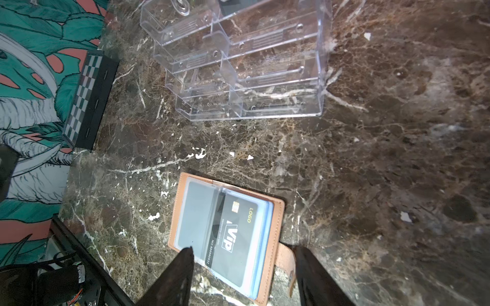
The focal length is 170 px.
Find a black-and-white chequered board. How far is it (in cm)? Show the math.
Location: (90, 69)
Edges: (69, 139), (94, 55)
Size in the image = √((94 - 69)² + (139 - 55)²) = 88 px
True size ≈ 22.1 cm
Depth = focal length · true size / size in the image = 170 · 22.1 / 88 = 42.7 cm
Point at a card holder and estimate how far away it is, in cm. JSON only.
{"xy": [279, 256], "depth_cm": 17.7}
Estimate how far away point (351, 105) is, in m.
0.166
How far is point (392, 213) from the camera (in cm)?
14.0
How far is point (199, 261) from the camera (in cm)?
22.2
